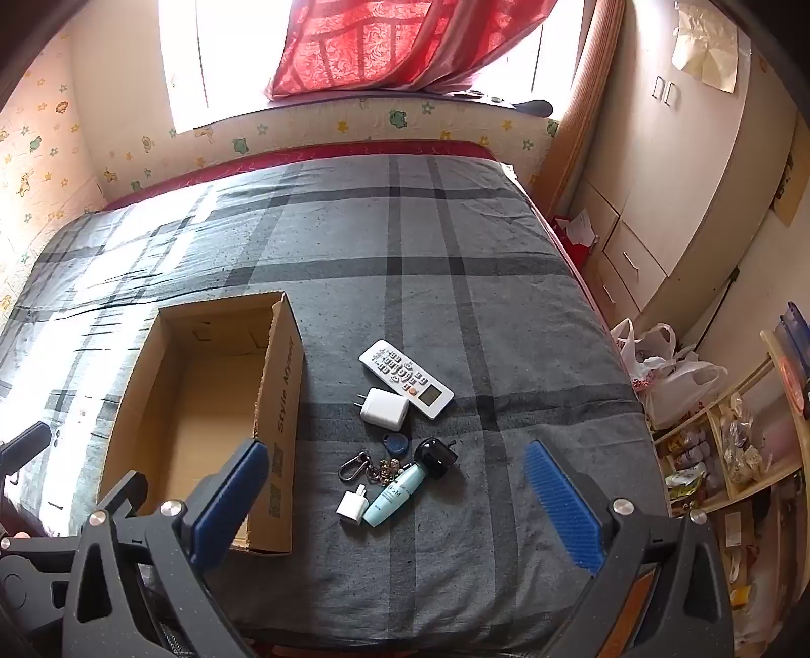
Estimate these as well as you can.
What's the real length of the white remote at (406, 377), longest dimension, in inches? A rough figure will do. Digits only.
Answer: 5
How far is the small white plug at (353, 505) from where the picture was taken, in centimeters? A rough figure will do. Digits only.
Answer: 31
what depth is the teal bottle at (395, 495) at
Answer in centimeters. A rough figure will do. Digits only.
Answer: 31
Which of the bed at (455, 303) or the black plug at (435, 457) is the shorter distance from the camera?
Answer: black plug
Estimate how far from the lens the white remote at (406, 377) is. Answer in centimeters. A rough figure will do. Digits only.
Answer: 41
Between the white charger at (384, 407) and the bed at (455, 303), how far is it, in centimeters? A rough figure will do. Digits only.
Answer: 23
